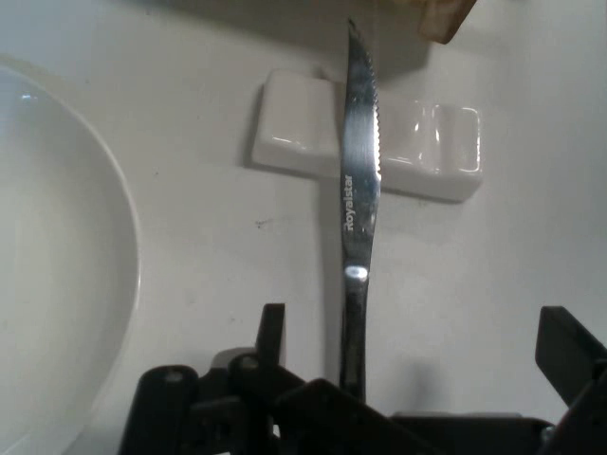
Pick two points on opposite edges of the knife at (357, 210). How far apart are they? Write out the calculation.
Actual size ≈ 1.5 cm
Endpoints: (341, 210), (375, 211)
Apparent size = sqrt((375 - 341)^2 + (211 - 210)^2) = 34 px
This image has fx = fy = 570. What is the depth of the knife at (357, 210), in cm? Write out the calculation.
Distance from the camera = focal length * actual size / apparent size = 570 * 1.5 / 34 = 25.1 cm
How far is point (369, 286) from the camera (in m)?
0.253
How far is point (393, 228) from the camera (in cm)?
26.3
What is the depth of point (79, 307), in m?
0.227
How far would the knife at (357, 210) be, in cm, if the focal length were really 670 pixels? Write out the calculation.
Distance from the camera = focal length * actual size / apparent size = 670 * 1.5 / 34 = 29.6 cm
